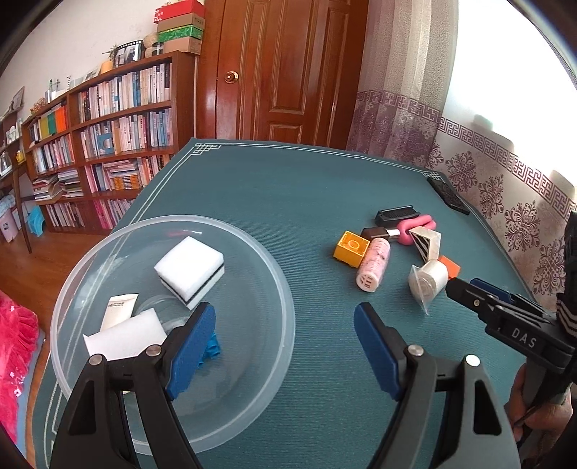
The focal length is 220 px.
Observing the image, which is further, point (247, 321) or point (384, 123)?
point (384, 123)

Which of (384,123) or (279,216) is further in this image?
(384,123)

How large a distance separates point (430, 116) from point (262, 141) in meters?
0.538

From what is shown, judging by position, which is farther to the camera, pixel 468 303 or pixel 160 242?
pixel 160 242

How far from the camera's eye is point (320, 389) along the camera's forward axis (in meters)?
0.145

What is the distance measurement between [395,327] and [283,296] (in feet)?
0.394

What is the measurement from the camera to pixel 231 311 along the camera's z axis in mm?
187

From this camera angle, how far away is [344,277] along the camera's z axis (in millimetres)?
233

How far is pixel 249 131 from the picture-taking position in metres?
1.089

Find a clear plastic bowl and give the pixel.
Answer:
(285, 289)

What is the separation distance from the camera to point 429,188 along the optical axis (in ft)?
1.547

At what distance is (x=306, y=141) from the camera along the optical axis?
3.736ft

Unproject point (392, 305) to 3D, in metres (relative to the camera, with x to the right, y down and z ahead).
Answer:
(0.115, 0.063, 0.209)

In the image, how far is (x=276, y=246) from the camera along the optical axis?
25.7 centimetres

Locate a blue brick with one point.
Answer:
(213, 346)

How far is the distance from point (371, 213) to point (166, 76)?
112.7 centimetres

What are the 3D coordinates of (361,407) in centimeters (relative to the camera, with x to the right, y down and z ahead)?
(6.0, 12.7, 13.3)

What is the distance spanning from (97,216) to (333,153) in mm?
1619

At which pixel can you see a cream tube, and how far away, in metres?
(119, 310), 0.148 metres

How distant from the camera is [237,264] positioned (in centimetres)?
21.2
